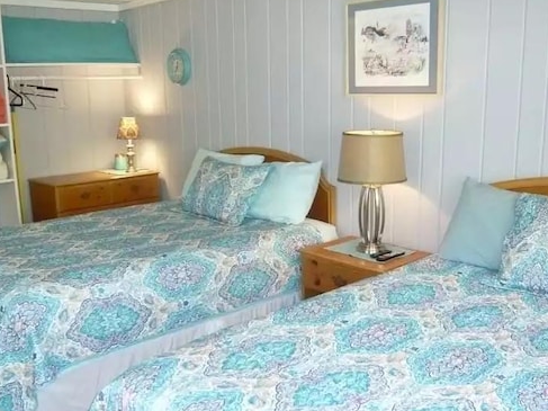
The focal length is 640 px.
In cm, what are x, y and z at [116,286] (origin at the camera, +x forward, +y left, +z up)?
(261, 64, -33)

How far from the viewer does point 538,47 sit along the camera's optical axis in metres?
2.62

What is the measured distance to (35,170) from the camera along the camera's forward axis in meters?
4.67

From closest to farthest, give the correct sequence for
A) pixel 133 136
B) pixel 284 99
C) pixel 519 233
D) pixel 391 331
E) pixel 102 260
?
1. pixel 391 331
2. pixel 519 233
3. pixel 102 260
4. pixel 284 99
5. pixel 133 136

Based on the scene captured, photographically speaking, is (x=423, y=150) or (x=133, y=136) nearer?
(x=423, y=150)

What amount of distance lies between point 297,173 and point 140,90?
1.92 metres

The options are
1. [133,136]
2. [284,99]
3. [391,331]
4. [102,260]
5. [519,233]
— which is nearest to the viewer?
[391,331]

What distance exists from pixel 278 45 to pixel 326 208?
99cm

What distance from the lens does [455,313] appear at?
2112 millimetres

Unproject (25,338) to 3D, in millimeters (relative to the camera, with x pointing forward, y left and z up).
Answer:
(2382, 926, -495)

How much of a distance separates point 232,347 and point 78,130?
11.1 feet

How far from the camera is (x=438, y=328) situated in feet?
6.54

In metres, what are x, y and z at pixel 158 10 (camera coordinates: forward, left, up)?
(4.52, 0.81, 1.36)

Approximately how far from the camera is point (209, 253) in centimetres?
294

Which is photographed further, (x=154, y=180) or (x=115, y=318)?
(x=154, y=180)

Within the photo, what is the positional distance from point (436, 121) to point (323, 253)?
0.83m

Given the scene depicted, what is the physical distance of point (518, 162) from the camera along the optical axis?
108 inches

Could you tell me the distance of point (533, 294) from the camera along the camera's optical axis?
7.43ft

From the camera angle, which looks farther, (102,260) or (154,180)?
(154,180)

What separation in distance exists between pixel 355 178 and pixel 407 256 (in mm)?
455

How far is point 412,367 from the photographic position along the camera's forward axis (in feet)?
5.65

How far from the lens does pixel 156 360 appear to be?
1.79 metres

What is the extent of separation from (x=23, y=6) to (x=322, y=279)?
293 cm
